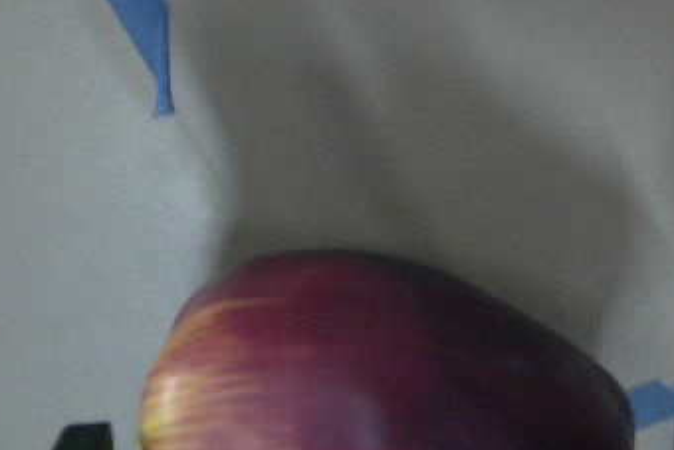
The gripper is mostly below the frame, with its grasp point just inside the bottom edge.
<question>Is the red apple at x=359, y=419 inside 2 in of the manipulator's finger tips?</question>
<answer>yes</answer>
